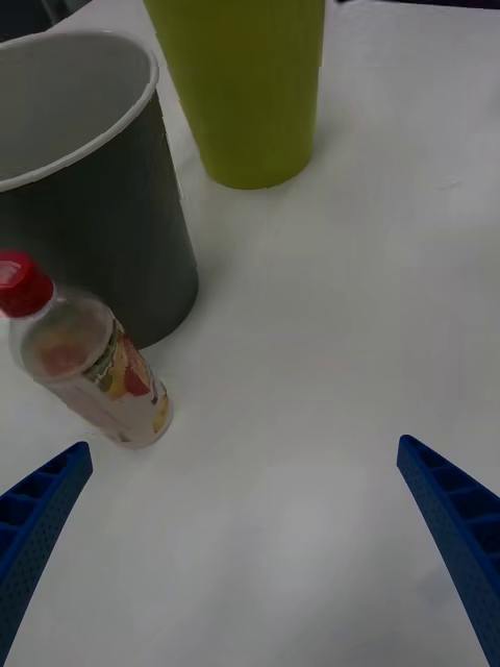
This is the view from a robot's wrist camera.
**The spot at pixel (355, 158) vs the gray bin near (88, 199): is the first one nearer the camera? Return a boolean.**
false

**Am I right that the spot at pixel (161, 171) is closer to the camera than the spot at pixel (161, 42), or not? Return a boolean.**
true

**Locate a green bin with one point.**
(241, 83)

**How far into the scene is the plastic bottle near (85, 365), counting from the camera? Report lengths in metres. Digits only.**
0.26

